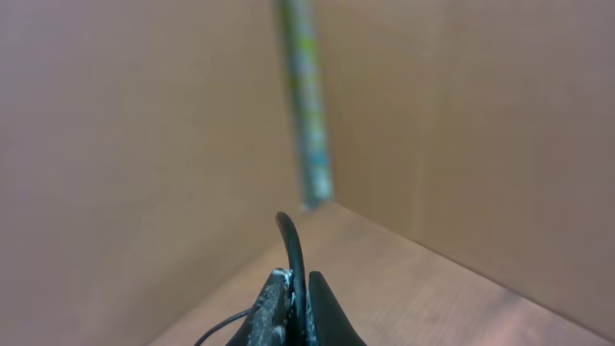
Is the blurred greenish strip at 307,115 located more distant from the camera compared to pixel 232,58? -> yep
How far from pixel 321,40 is the blurred greenish strip at 307,115? -> 14.6 cm
Need depth of pixel 62,283 from the camera. -> 37.8 cm
Please compare pixel 360,26 and pixel 471,274 and say which is nearer to the camera. -> pixel 360,26
Give me the depth of pixel 204,135. -> 45.8 cm
Report the depth value at pixel 321,40. -> 50.7 cm
Range to pixel 428,47? -> 39.2 cm
Checking: how far is pixel 471,274 from pixel 204,135? -> 48.0 cm
